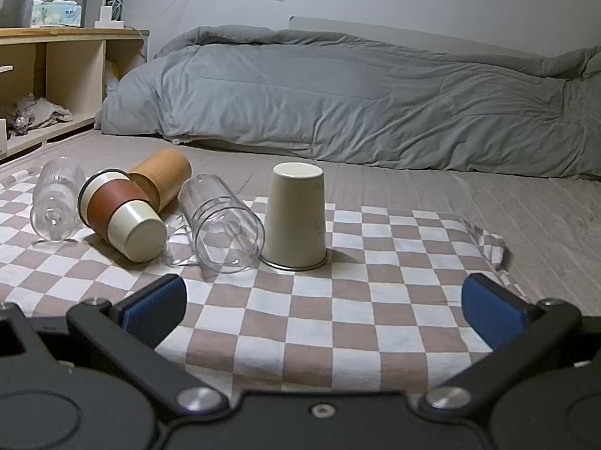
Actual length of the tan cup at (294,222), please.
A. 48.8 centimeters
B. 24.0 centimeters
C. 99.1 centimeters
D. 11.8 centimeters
D.
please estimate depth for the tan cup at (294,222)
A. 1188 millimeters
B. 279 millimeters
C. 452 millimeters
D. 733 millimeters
C.
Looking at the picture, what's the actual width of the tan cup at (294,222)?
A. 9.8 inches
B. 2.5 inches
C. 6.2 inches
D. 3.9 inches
B.
